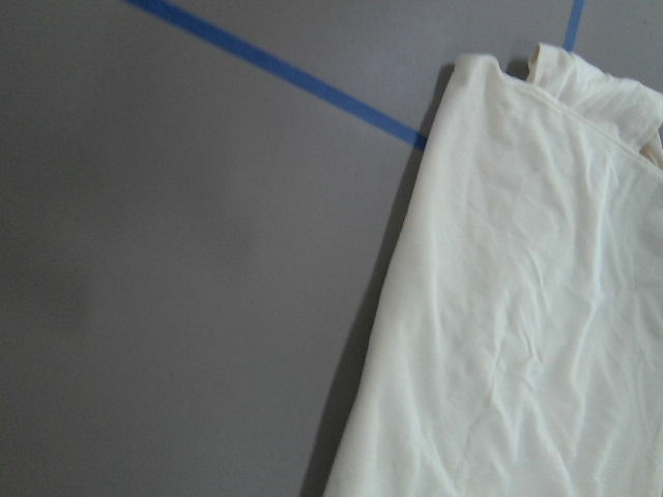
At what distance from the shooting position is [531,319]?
0.319 metres

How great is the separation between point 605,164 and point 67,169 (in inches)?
13.29

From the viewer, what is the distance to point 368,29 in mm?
278

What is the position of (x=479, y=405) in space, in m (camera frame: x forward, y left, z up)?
(0.304, -0.093, -0.097)

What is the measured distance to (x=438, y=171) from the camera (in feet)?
0.932

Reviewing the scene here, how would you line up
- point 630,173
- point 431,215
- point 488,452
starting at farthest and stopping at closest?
point 630,173 > point 488,452 > point 431,215

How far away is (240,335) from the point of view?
24.5cm

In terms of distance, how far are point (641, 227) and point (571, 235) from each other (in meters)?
0.086

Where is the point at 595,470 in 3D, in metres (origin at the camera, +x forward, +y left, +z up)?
(0.349, -0.191, -0.160)

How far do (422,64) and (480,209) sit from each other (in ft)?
0.314

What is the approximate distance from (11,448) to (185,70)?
0.187 metres

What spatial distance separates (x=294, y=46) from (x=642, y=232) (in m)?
0.298

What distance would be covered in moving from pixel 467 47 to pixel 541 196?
10.8cm

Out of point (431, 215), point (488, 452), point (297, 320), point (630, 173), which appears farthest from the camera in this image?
point (630, 173)

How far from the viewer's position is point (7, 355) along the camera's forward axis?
20.4 centimetres

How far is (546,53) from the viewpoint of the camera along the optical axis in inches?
12.47

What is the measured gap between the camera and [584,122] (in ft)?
1.109

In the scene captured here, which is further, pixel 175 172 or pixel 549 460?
pixel 549 460

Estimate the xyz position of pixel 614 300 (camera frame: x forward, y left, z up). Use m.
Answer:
(0.358, -0.211, -0.037)

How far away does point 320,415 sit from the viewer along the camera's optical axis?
26.4cm

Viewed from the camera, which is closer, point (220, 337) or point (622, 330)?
point (220, 337)

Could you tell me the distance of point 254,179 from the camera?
0.249 metres

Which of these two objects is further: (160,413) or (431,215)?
(431,215)
